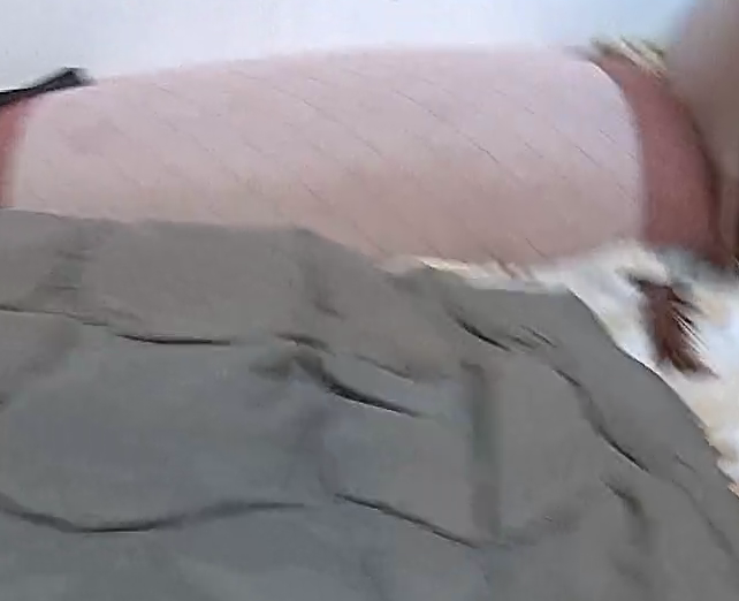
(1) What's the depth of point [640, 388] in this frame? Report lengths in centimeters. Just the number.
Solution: 23.1
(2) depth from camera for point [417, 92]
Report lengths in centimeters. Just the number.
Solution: 68.6
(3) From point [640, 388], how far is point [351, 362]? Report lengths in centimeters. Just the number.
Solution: 10.0
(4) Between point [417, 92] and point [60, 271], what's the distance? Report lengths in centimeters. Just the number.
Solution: 50.1
